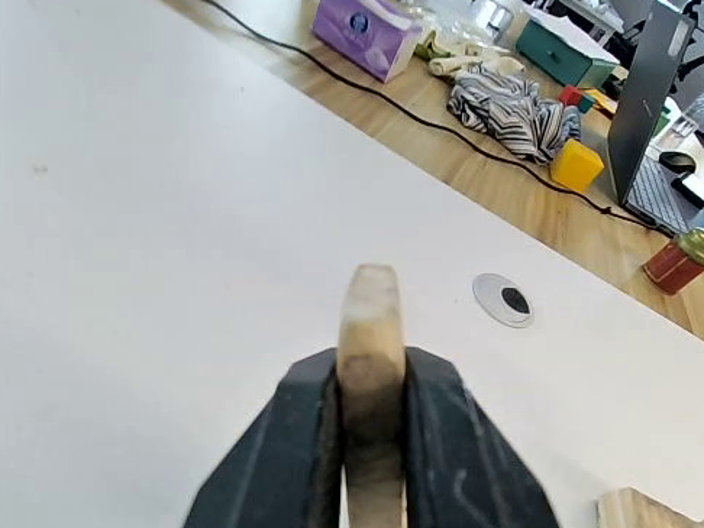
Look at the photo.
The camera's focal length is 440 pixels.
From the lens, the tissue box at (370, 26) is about 24.8 in away.
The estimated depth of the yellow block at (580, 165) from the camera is 25.3 in.
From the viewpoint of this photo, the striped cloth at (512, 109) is 27.3 in away.
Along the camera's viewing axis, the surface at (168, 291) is 10.2 in out.
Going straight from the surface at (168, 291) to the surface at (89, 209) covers 3.0 in.
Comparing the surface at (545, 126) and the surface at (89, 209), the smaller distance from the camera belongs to the surface at (89, 209).
